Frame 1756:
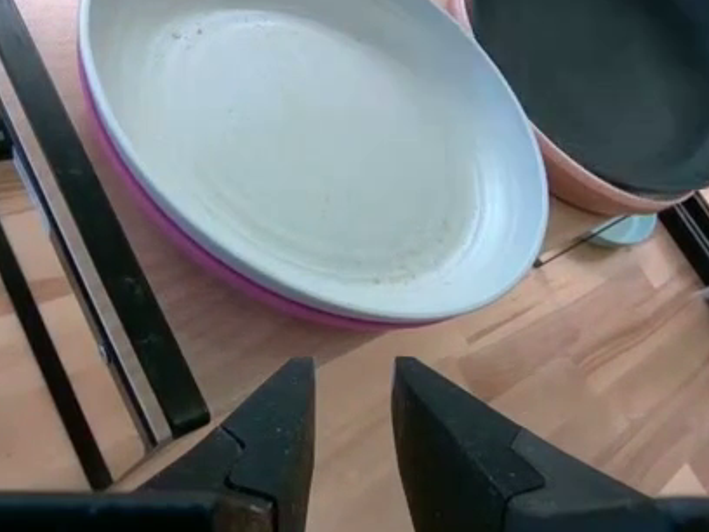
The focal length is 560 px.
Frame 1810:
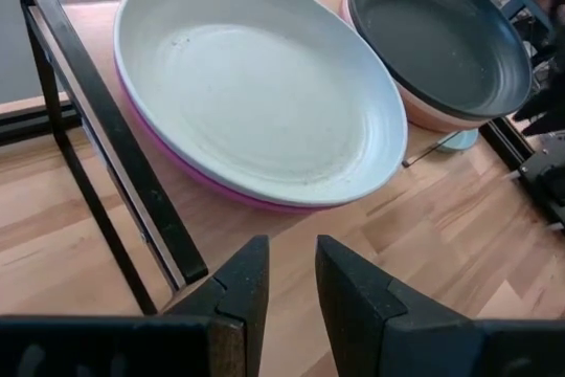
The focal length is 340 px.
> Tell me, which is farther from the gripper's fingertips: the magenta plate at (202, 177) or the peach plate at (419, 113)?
peach plate
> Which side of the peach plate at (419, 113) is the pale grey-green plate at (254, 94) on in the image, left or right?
left
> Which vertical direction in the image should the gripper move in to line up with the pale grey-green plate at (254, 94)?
up
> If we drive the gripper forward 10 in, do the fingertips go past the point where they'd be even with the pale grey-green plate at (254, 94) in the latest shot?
yes
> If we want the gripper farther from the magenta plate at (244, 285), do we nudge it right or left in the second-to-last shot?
right
